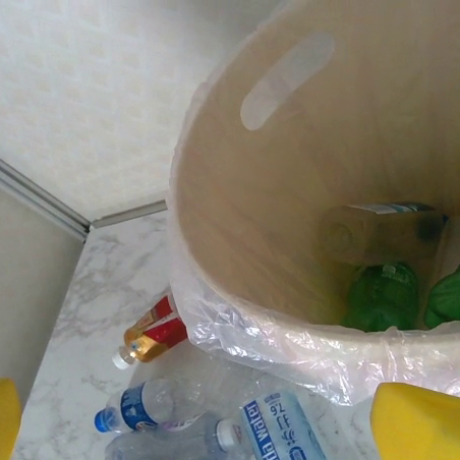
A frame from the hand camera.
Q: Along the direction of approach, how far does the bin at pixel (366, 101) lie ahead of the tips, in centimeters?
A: 28 cm
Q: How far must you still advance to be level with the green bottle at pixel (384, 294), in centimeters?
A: 24 cm
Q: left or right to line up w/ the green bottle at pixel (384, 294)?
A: right
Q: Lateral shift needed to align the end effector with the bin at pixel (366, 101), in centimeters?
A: right by 14 cm
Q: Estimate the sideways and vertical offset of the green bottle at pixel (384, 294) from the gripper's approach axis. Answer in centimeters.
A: right by 17 cm / down by 12 cm
